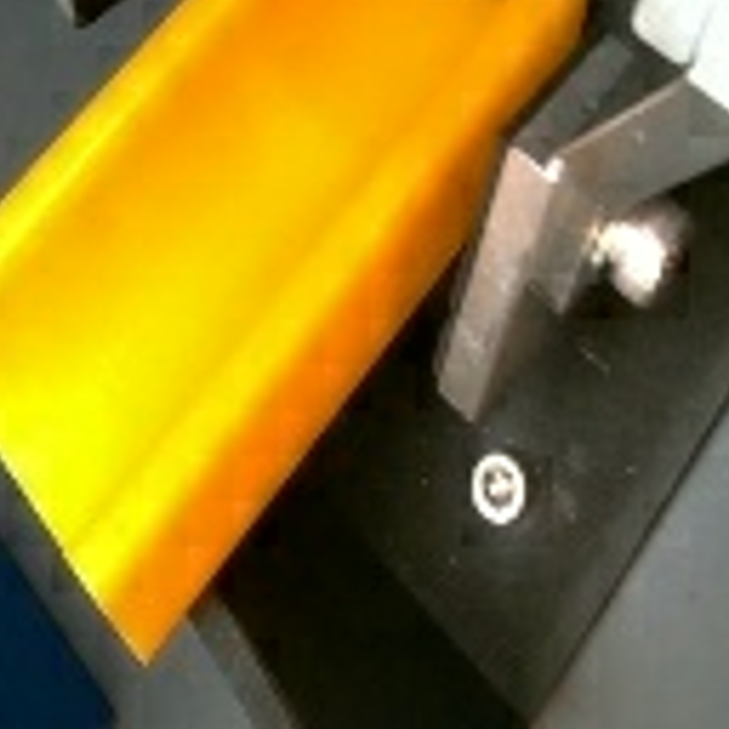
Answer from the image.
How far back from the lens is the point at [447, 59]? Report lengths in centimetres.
15.1 cm
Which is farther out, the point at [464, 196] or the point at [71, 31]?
the point at [71, 31]
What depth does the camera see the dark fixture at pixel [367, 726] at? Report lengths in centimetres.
13.8 cm
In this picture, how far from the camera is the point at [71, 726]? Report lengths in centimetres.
20.6 cm
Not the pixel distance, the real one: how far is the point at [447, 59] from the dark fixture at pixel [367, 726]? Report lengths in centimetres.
8.1 cm
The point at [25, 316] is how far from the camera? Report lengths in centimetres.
12.7 cm
